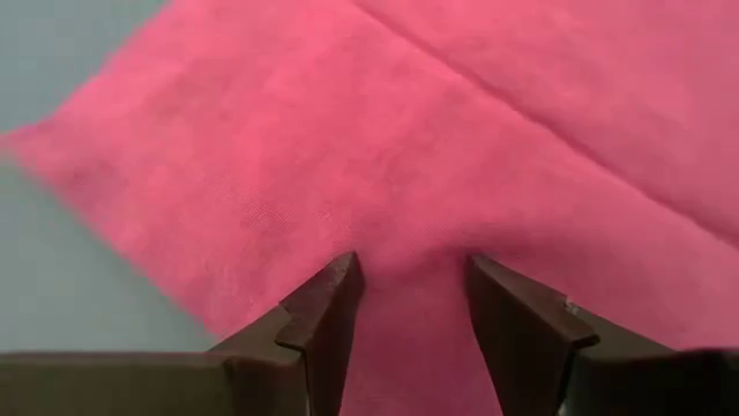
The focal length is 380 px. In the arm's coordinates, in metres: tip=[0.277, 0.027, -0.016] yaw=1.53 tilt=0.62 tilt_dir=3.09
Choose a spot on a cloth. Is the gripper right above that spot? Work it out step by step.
Cloth: pixel (410, 289)
Spot straight below the gripper: (407, 277)
Gap right in the picture ≈ 0.001 m
Gap up in the picture ≈ -0.003 m
Picture right, in the arm's axes = (cos(yaw), sin(yaw)) = (cos(1.53), sin(1.53)) = (0.041, 0.999)
Picture up, in the arm's axes = (-sin(yaw), cos(yaw)) = (-0.999, 0.041)
Move = gap right * picture right + gap up * picture up = 0.001 * (0.041, 0.999) + (-0.003) * (-0.999, 0.041) = (0.003, 0.001) m
New position = tip + move = (0.277, 0.027) + (0.003, 0.001) = (0.280, 0.028) m
Distance to move = sqrt(0.003^2 + 0.001^2) = 0.003 m
Lined up (within 0.02 m)? 0.003 < 0.02, so yes
